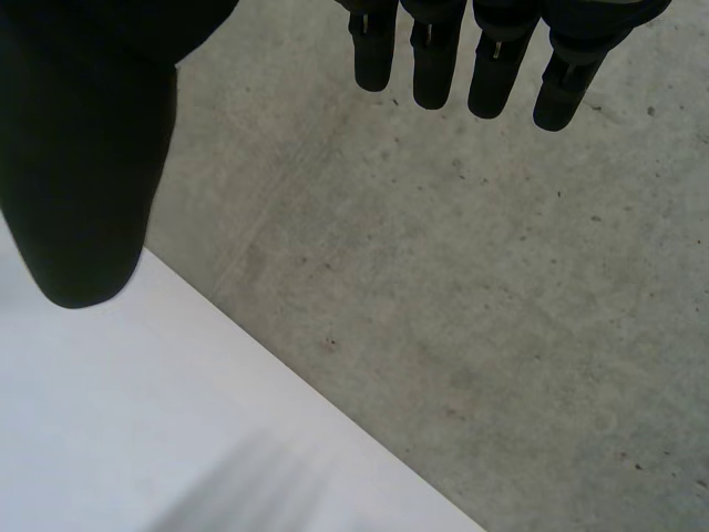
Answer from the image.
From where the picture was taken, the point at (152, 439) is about 392 mm away.
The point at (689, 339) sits 563 mm from the camera.
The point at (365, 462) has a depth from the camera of 587 mm.
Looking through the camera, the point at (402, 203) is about 643 mm away.
